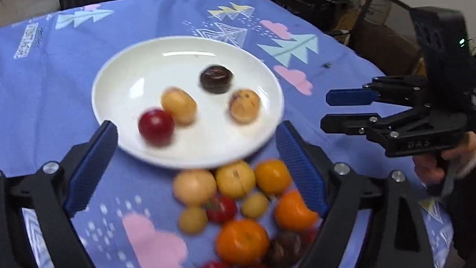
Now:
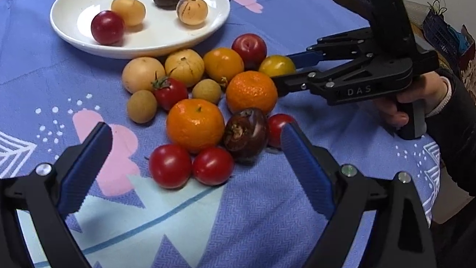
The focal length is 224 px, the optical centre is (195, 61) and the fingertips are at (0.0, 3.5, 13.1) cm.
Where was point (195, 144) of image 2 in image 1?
[240, 262]
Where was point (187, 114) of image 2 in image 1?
[238, 240]
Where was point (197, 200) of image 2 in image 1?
out of view
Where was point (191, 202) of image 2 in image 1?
out of view
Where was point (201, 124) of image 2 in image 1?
[249, 249]
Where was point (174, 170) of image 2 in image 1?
out of view
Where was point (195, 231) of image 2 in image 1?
out of view
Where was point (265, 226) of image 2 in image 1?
out of view
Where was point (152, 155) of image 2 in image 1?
[200, 267]
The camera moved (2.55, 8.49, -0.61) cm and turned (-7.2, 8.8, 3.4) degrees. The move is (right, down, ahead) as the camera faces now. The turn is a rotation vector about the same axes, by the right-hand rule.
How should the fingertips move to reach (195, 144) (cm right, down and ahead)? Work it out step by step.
Match in image 1: (240, 262)
Lens distortion: too large to triangulate
Depth ≈ 15.3 cm
Right of the camera ≈ 0.0 cm
Down from the camera ≈ 6.0 cm
From the fingertips = (right, down, depth) - fingertips = (0.0, 6.0, 15.3) - (0.0, 3.5, 13.1) = (0.0, 2.5, 2.2) cm
Between the fingers? no
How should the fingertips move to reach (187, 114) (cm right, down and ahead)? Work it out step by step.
Match in image 1: (238, 240)
Lens distortion: too large to triangulate
Depth ≈ 16.1 cm
Right of the camera = (x - centre x) × depth / focal length = (187 - 195) × 16.1 / 224 = -0.6 cm
Down from the camera = (y - centre y) × depth / focal length = (114 - 61) × 16.1 / 224 = 3.8 cm
From the fingertips = (right, down, depth) - fingertips = (-0.6, 3.8, 16.1) - (0.0, 3.5, 13.1) = (-0.6, 0.3, 3.0) cm
Between the fingers? no
